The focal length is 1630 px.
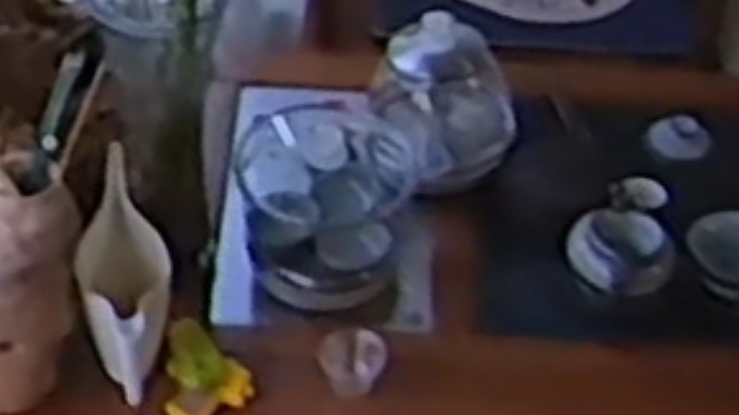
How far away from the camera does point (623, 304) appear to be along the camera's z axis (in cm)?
143.4

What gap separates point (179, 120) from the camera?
1.346 m

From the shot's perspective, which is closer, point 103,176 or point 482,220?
point 103,176

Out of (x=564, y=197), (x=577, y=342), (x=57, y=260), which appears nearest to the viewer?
(x=57, y=260)

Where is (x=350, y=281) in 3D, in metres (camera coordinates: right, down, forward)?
(-0.017, 0.065, 1.437)

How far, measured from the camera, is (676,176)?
1629 millimetres

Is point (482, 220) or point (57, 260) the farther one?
point (482, 220)

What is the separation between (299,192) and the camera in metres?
1.465

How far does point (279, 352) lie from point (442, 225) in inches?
8.65

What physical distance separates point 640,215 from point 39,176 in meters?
0.532

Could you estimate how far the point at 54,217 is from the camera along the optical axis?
1246mm

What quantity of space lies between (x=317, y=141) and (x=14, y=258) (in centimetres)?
34.2

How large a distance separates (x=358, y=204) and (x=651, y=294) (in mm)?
272

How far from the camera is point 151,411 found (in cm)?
131.2

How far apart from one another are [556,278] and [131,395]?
1.321 ft

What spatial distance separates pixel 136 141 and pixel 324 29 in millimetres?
821

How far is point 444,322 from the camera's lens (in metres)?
1.446

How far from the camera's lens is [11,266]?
1.218 metres

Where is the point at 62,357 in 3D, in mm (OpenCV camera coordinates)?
(-243, 119, 1295)

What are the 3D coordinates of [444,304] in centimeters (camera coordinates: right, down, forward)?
(6.7, 8.6, 145.7)

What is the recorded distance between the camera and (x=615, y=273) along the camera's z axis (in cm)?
141.9

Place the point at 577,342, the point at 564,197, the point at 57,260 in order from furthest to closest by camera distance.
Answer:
1. the point at 564,197
2. the point at 577,342
3. the point at 57,260
